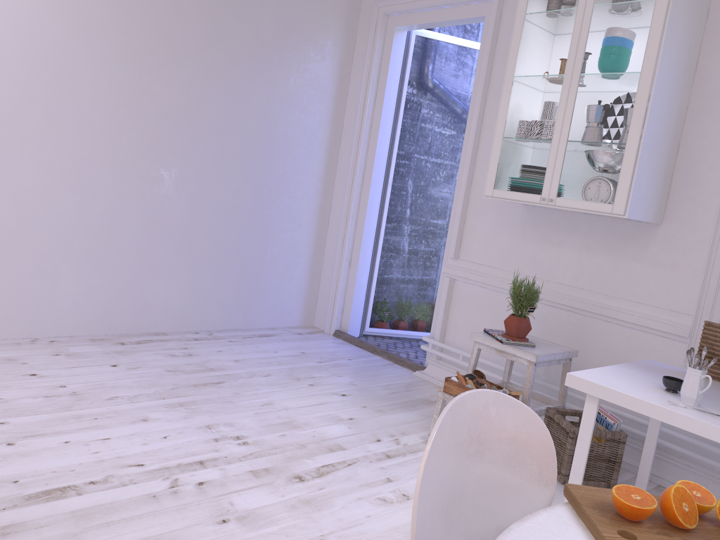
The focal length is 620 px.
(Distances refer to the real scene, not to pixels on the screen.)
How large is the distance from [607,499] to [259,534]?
1.25m

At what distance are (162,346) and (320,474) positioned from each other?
1.82m

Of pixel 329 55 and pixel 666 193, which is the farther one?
pixel 329 55

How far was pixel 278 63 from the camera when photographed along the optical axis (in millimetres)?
4460

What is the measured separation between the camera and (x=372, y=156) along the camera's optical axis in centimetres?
476

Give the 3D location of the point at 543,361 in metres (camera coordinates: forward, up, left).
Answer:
(3.04, -0.45, -0.90)

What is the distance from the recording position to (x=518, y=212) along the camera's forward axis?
12.2 ft

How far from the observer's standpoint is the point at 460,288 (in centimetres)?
404

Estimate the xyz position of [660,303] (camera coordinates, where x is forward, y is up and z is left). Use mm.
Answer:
(3101, -166, -1495)

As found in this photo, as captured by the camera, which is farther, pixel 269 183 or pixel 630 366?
pixel 269 183

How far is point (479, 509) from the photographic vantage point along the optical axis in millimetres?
1240

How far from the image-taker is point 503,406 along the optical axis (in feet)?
4.07

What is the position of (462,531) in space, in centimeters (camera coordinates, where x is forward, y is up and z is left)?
(121, -51, -20)

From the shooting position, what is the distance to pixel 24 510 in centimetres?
202

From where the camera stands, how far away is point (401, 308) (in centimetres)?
512

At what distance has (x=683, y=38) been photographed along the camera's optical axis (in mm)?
2864

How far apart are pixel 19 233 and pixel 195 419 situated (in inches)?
64.0

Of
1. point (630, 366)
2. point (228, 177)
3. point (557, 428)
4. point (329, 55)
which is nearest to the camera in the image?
point (630, 366)

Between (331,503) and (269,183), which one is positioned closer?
(331,503)

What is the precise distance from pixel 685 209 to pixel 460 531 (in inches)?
95.2

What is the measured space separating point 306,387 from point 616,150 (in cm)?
208

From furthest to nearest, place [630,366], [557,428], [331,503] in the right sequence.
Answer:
[557,428] → [630,366] → [331,503]

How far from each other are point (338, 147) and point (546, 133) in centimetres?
215
